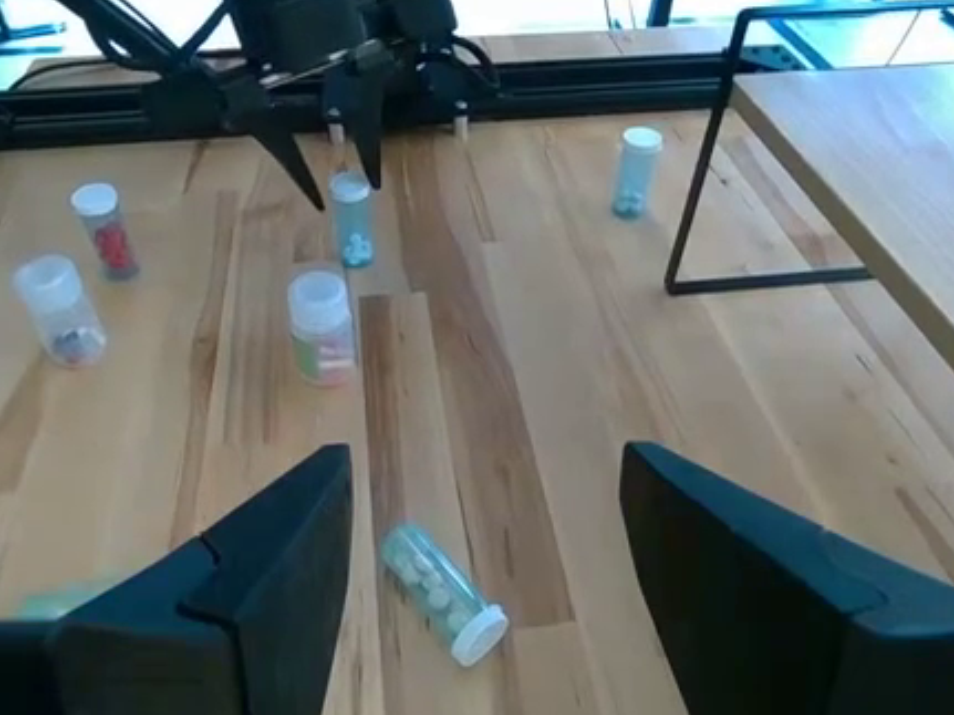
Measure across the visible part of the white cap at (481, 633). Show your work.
Physical size ≈ 2.6 cm
Edges: (455, 659), (501, 614)
Size in pixels = √((501 - 455)² + (659 - 614)²) = 64 px
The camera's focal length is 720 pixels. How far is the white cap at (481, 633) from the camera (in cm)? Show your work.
Depth = focal length · physical size / size in pixels = 720 · 2.6 / 64 = 29.2 cm
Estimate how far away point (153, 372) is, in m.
0.420
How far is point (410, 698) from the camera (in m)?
0.296
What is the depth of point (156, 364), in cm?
42.5
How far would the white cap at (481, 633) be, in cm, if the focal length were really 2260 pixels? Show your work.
Depth = focal length · physical size / size in pixels = 2260 · 2.6 / 64 = 91.8 cm
